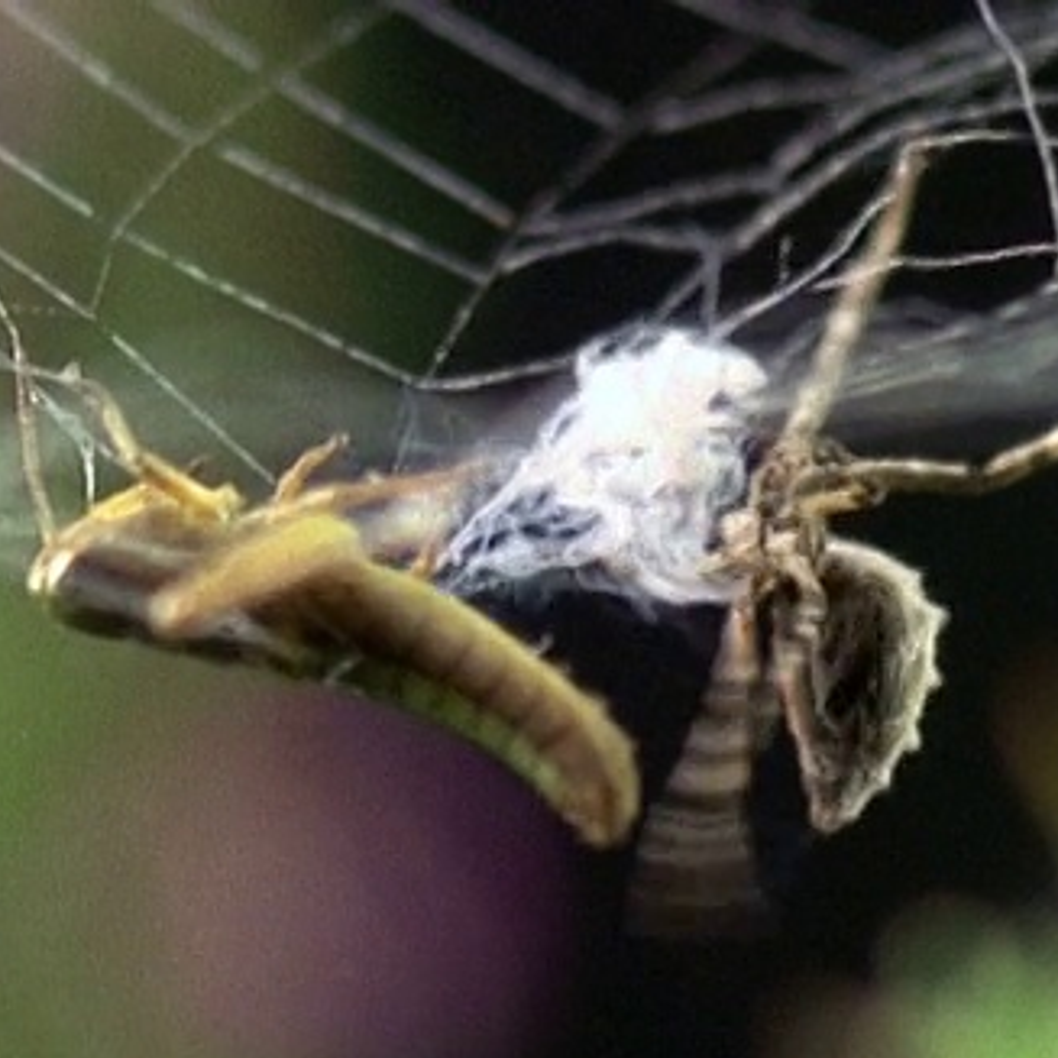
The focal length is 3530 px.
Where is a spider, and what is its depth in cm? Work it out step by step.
Pixel: (823, 619)
Edges: (674, 936), (920, 153)
Size in pixels = √((920 − 674)² + (936 − 153)²) = 821 px
True size ≈ 2.7 cm
Distance from the camera = focal length × true size / size in pixels = 3530 × 2.7 / 821 = 11.6 cm
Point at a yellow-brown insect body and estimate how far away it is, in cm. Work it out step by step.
Pixel: (334, 626)
Edges: (76, 522), (632, 761)
Size in pixels = √((632 − 76)² + (761 − 522)²) = 605 px
True size ≈ 2.0 cm
Distance from the camera = focal length × true size / size in pixels = 3530 × 2.0 / 605 = 11.7 cm
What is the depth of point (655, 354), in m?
0.117
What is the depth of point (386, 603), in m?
0.115
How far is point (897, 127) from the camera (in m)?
0.113
